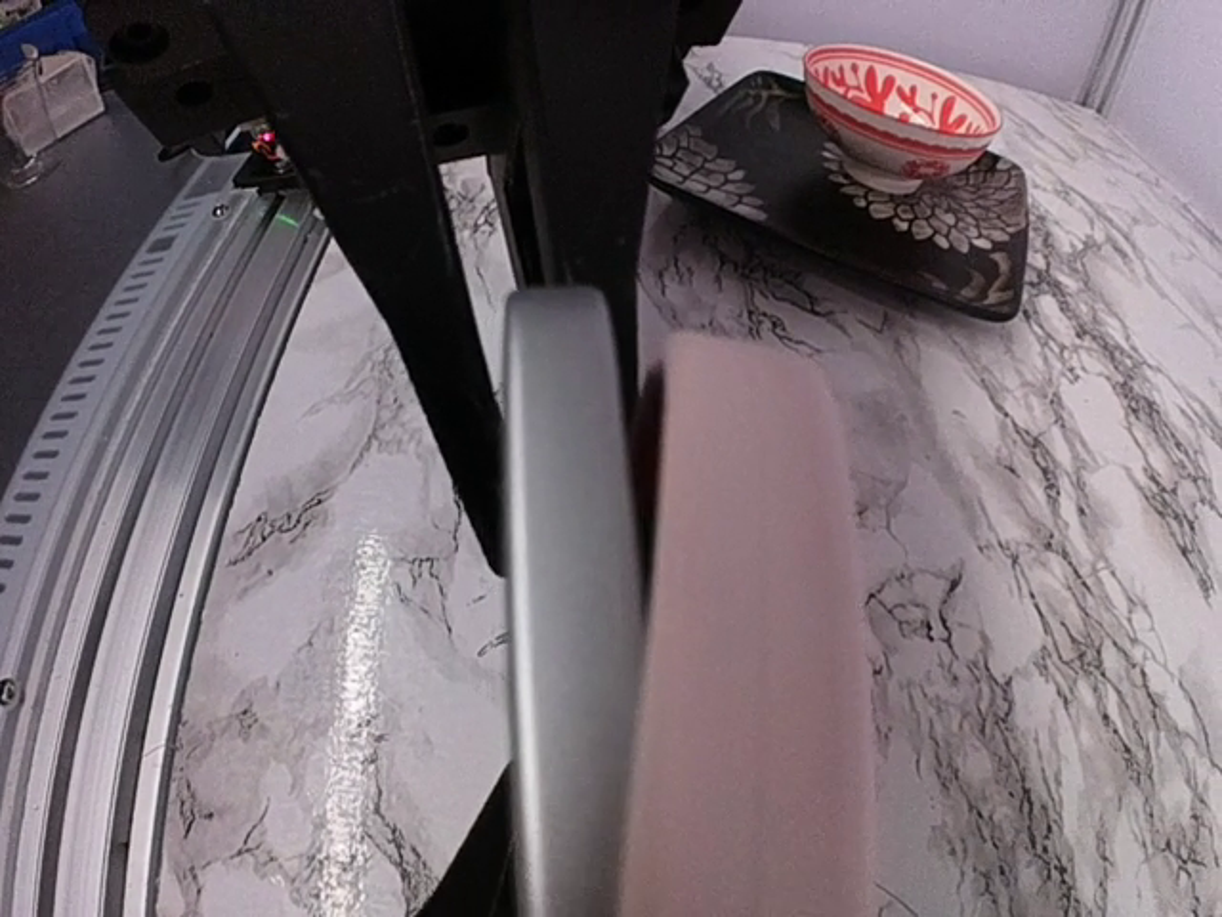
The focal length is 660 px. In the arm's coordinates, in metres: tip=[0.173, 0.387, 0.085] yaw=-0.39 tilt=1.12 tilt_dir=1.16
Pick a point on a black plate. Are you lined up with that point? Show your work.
Black plate: at (753, 153)
Going straight down, the gripper lands at: (591, 832)
Error right in the image ≈ 0.093 m
Error up in the image ≈ 0.325 m
Image right, in the arm's axes = (cos(yaw), sin(yaw)) = (cos(-0.39), sin(-0.39)) = (0.925, -0.380)
Image up, in the arm's axes = (-sin(yaw), cos(yaw)) = (0.380, 0.925)
Move = error right × image right + error up × image up = 0.093 × (0.925, -0.380) + 0.325 × (0.380, 0.925) = (0.210, 0.265) m
Target = tip + move = (0.173, 0.387) + (0.210, 0.265) = (0.383, 0.652) m
Distance to move = √(0.210² + 0.265²) = 0.338 m
Lined up (within 0.02 m)? 0.338 ≥ 0.02, so no
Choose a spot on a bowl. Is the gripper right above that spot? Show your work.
Bowl: at (905, 123)
Going straight down, the gripper lands at: (591, 832)
Error right in the image ≈ 0.150 m
Error up in the image ≈ 0.267 m
Image right, in the arm's axes = (cos(yaw), sin(yaw)) = (cos(-0.39), sin(-0.39)) = (0.925, -0.380)
Image up, in the arm's axes = (-sin(yaw), cos(yaw)) = (0.380, 0.925)
Move = error right × image right + error up × image up = 0.150 × (0.925, -0.380) + 0.267 × (0.380, 0.925) = (0.240, 0.190) m
Target = tip + move = (0.173, 0.387) + (0.240, 0.190) = (0.413, 0.577) m
Distance to move = √(0.240² + 0.190²) = 0.306 m
Lined up (within 0.02 m)? 0.306 ≥ 0.02, so no
